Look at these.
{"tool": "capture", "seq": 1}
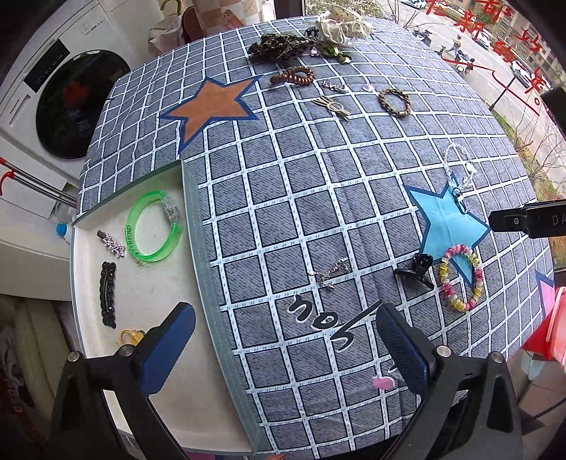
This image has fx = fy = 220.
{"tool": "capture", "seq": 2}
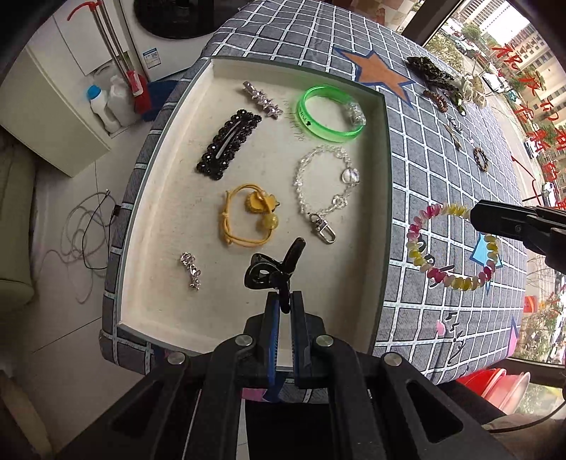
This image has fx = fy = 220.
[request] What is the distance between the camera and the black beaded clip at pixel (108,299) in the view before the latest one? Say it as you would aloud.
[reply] nineteen centimetres
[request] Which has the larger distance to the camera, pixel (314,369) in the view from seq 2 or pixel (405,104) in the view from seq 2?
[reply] pixel (405,104) in the view from seq 2
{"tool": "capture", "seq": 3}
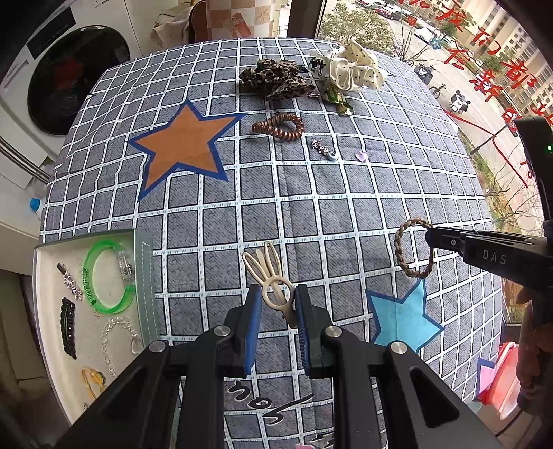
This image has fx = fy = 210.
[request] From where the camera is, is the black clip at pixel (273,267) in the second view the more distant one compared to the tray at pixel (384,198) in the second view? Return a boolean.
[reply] false
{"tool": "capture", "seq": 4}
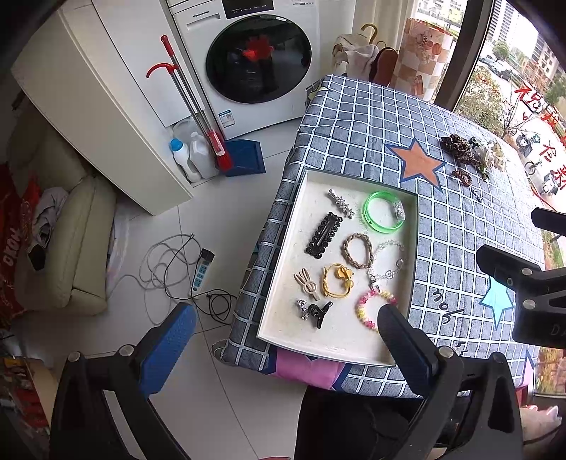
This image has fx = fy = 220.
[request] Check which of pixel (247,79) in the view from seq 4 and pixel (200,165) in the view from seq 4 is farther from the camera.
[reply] pixel (200,165) in the view from seq 4
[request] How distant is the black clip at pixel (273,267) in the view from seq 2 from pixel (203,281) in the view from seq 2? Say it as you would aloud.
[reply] nine centimetres
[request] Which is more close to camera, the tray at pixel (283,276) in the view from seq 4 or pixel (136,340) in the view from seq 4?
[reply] the tray at pixel (283,276) in the view from seq 4
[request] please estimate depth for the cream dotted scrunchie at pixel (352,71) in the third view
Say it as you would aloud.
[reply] twenty-one centimetres
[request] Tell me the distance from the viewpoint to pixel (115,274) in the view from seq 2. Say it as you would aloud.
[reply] sixteen centimetres
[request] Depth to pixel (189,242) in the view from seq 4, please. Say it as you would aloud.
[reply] one hundred one centimetres
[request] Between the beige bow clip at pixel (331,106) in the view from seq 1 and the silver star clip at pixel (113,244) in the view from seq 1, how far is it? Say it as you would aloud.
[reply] thirty-two centimetres
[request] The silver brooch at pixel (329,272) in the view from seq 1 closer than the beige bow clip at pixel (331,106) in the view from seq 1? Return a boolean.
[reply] true
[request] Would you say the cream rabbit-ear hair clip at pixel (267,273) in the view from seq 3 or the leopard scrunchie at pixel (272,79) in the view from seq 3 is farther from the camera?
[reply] the leopard scrunchie
